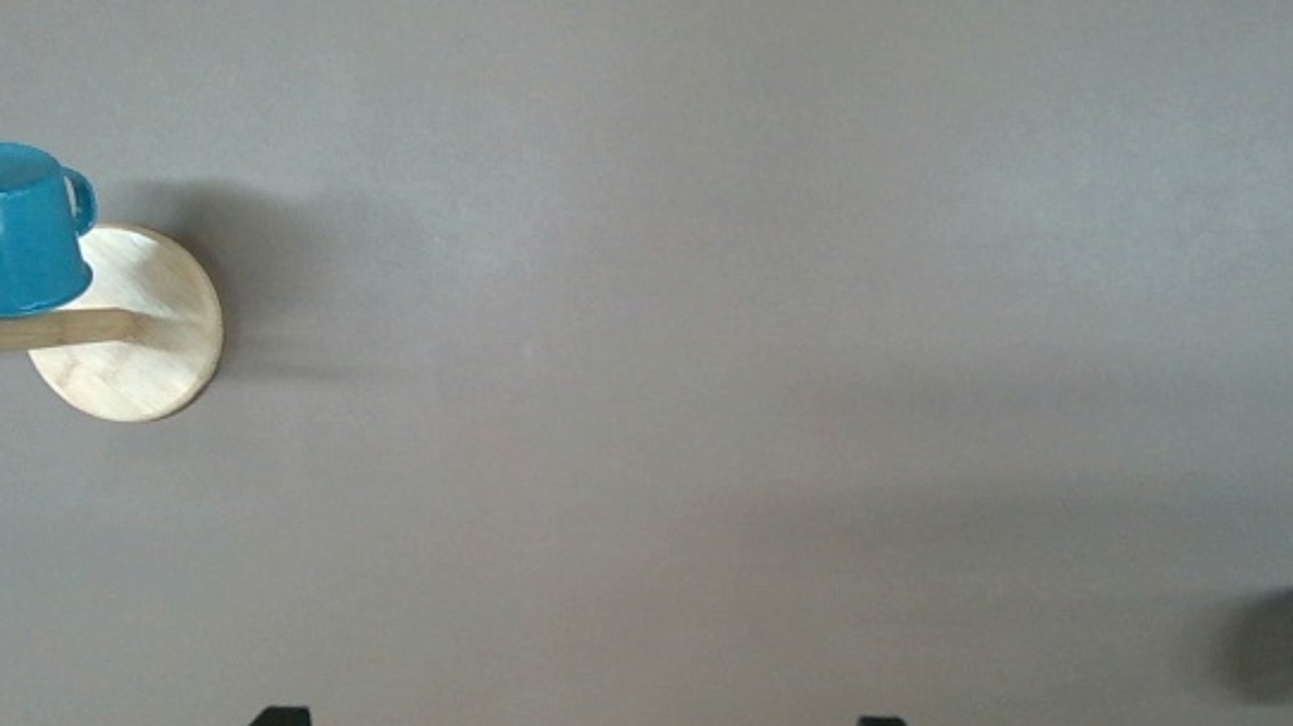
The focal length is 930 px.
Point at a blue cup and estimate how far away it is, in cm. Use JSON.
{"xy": [8, 213], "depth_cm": 46.0}
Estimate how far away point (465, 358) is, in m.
0.615
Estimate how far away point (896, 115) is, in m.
0.591
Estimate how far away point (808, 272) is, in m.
0.605
